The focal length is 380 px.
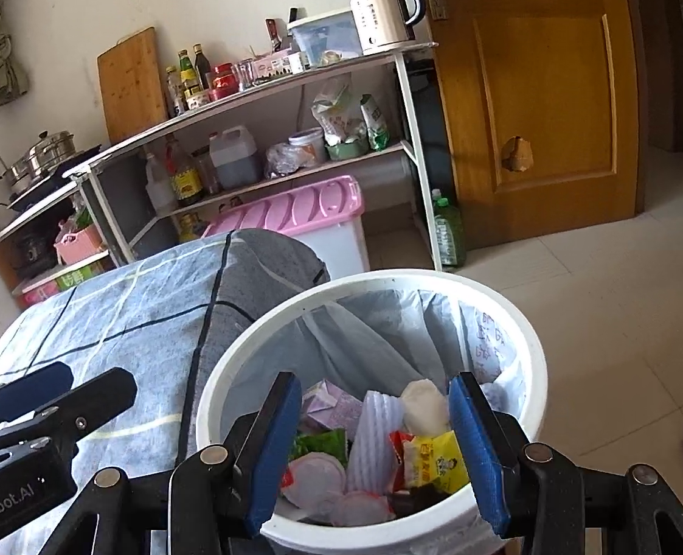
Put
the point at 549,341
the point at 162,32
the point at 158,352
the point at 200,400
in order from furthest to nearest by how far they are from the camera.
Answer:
the point at 162,32 → the point at 549,341 → the point at 158,352 → the point at 200,400

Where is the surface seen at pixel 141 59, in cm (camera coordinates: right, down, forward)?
(-81.3, -86.6, 115.0)

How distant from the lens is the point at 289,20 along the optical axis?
115.4 cm

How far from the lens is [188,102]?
1.17 meters

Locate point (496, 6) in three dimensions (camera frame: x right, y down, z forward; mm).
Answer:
(443, -824, 839)

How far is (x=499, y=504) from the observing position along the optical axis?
0.06 metres

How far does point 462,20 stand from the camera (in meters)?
0.88

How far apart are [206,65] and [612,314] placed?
5.240 ft

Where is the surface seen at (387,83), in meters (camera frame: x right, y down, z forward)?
(0.157, -0.723, 1.256)

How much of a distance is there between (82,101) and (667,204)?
2.68 meters

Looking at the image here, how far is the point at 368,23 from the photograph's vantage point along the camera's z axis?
0.79m

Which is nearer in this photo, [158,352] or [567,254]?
[158,352]

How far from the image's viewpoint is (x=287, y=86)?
39.24 inches

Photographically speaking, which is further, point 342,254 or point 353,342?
point 342,254

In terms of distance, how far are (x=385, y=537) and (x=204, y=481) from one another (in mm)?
117

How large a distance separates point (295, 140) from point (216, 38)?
55.4 cm

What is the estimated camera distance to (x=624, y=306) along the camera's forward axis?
2.774ft

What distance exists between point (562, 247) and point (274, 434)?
1.33 m

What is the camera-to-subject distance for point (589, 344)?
0.79 m

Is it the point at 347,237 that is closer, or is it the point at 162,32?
the point at 347,237

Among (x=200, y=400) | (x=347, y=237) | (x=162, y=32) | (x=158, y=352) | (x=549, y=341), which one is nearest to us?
(x=200, y=400)

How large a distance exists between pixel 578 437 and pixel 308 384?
0.62m

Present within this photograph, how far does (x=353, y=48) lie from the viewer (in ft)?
3.22
